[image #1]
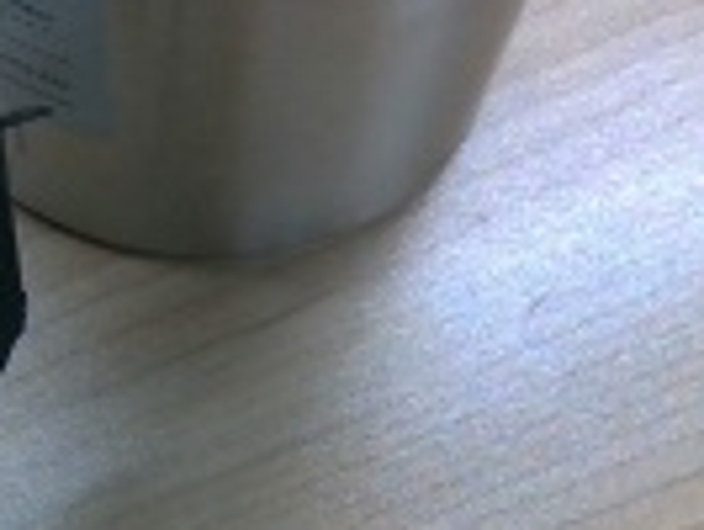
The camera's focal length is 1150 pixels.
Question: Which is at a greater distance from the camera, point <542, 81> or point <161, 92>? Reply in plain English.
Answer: Point <542, 81>.

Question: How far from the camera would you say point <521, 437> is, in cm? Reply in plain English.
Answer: About 15.3 centimetres.

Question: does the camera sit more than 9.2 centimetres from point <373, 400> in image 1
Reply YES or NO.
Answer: YES.

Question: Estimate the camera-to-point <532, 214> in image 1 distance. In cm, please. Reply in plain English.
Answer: I'd estimate 16.8 centimetres.

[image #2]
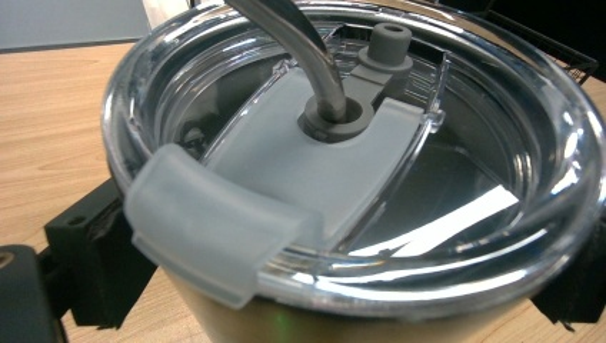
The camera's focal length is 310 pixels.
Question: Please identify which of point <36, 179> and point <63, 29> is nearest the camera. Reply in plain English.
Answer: Point <36, 179> is in front.

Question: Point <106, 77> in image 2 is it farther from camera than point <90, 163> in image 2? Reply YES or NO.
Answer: YES.

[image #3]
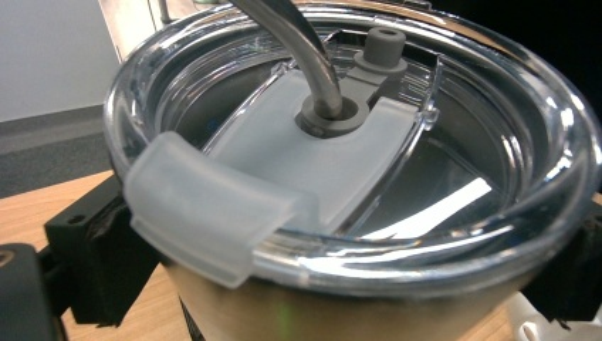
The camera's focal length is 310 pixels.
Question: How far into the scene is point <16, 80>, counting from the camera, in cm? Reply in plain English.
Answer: That's 133.9 centimetres.

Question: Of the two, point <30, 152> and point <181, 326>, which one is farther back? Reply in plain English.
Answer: Point <30, 152> sits farther back.

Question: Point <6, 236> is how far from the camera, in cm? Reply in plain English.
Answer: 33.6 centimetres.

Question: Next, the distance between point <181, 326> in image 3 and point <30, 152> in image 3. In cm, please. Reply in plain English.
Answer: Roughly 154.3 centimetres in a straight line.

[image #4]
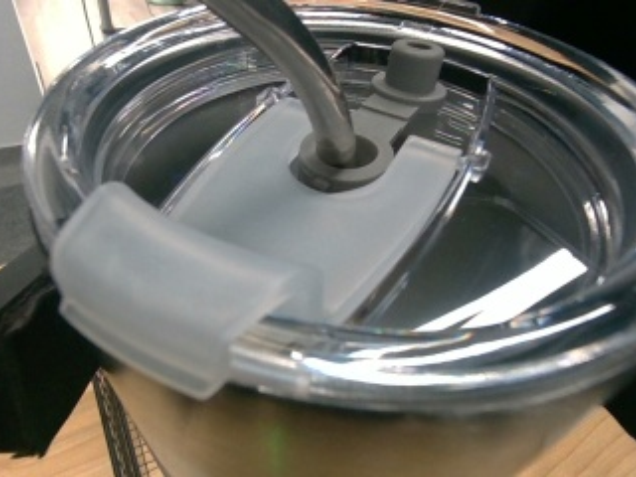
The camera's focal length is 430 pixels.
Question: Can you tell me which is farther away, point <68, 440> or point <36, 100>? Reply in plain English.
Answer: I think point <36, 100>.

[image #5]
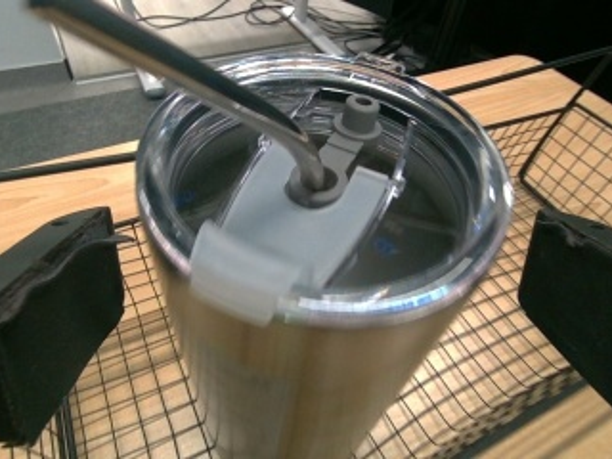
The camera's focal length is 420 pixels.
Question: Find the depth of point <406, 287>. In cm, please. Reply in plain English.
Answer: Its depth is about 7.5 centimetres.

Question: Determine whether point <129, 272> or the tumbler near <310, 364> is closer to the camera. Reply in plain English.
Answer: Closer: the tumbler near <310, 364>

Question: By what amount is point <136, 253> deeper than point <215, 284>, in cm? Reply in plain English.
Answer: By about 20.4 centimetres.

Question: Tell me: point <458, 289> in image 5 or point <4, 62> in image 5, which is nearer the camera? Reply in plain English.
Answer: That's point <458, 289> in image 5.

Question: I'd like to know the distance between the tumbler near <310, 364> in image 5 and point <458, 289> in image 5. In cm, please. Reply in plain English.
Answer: About 3.2 centimetres, straight-line.

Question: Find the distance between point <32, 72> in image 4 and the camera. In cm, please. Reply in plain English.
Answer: 139.5 centimetres.

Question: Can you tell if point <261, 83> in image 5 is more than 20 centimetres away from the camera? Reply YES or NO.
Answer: NO.

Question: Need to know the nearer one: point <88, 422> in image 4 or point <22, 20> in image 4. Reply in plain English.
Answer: Point <88, 422> in image 4 is nearer.

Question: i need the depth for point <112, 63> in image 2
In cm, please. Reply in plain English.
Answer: 35.6 centimetres, roughly.

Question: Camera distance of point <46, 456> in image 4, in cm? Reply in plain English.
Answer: Maybe 27.4 centimetres.

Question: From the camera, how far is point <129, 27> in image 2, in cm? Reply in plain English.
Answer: Maybe 151.6 centimetres.

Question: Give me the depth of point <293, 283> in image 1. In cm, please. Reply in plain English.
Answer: Point <293, 283> in image 1 sits about 15.8 centimetres away.

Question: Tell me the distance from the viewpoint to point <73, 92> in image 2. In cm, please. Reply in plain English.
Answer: Roughly 31.1 centimetres.

